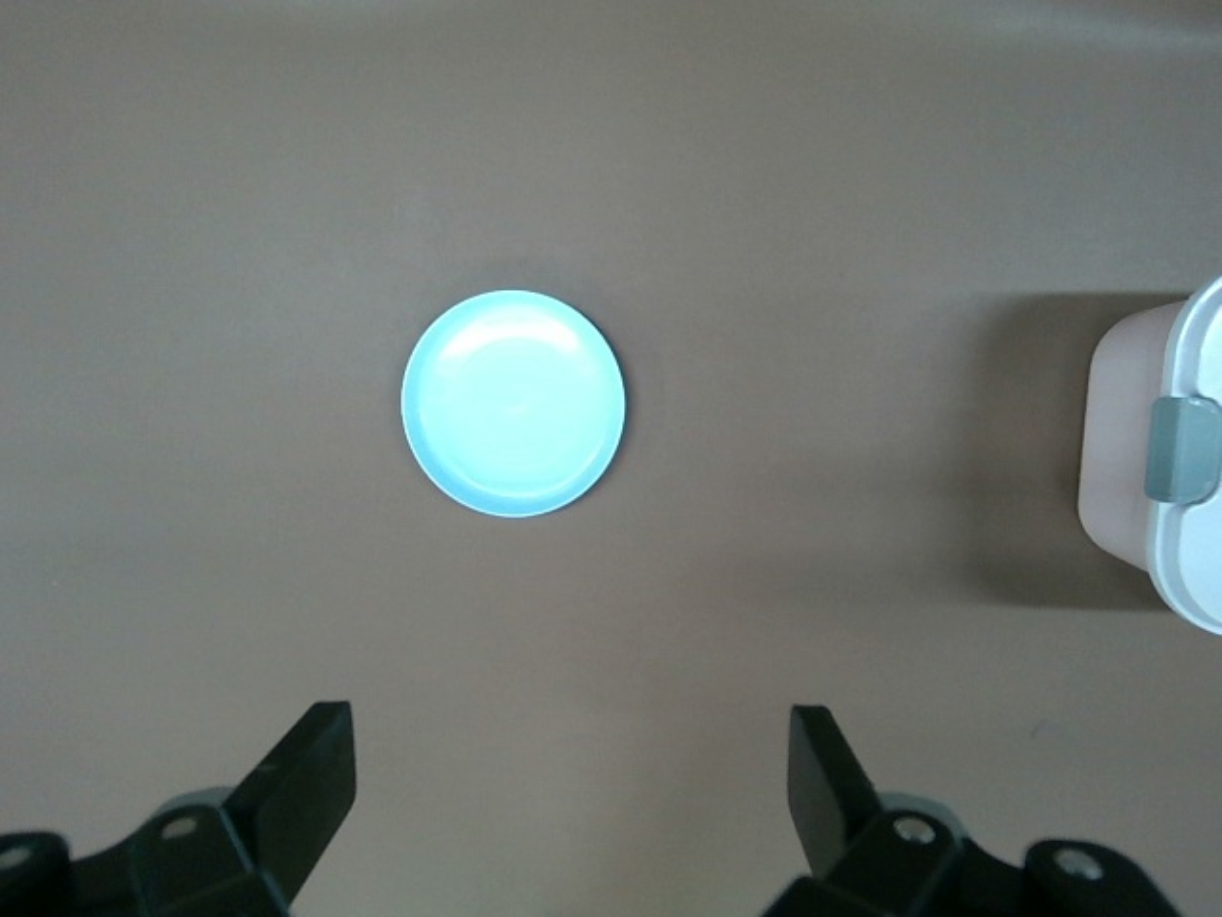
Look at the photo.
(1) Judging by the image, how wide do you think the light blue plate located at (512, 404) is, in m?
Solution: About 0.188 m.
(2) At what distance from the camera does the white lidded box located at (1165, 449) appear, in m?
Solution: About 0.451 m.
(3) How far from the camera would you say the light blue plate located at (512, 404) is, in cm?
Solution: About 61.9 cm.
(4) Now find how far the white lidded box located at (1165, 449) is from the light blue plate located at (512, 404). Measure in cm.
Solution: About 45.8 cm.
